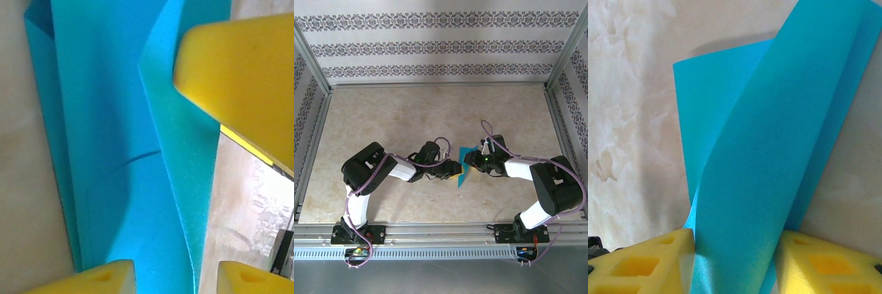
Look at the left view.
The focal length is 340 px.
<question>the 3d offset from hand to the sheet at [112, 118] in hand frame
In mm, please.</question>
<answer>16mm left, 44mm up, 8mm forward</answer>
